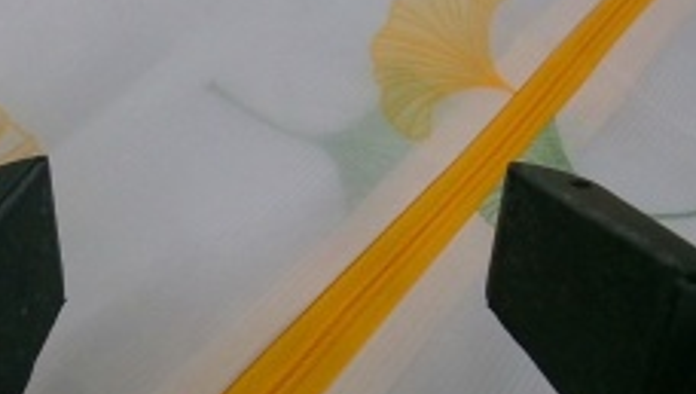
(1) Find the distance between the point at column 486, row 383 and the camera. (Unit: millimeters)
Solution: 135 mm
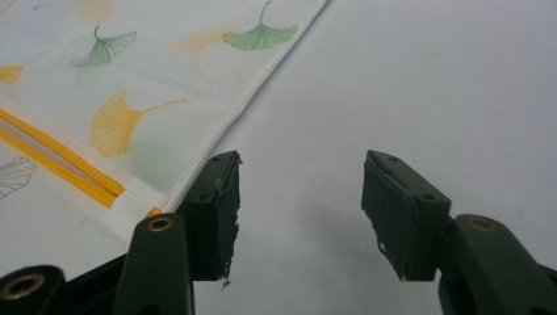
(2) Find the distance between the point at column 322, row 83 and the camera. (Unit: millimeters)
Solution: 176 mm
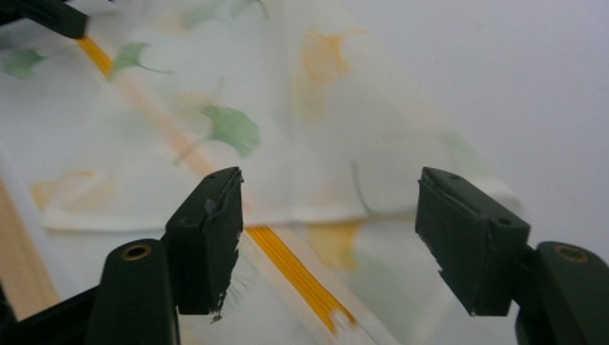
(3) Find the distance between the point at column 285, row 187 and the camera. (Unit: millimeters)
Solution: 199 mm
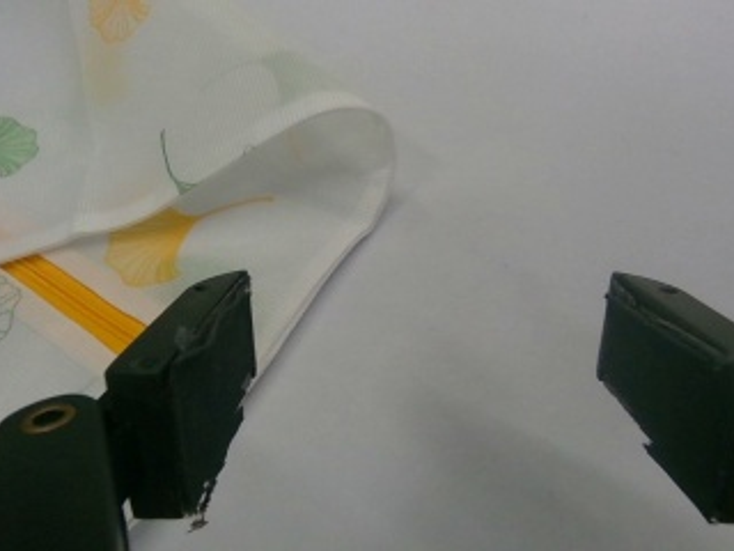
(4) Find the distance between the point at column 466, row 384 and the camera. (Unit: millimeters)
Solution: 147 mm
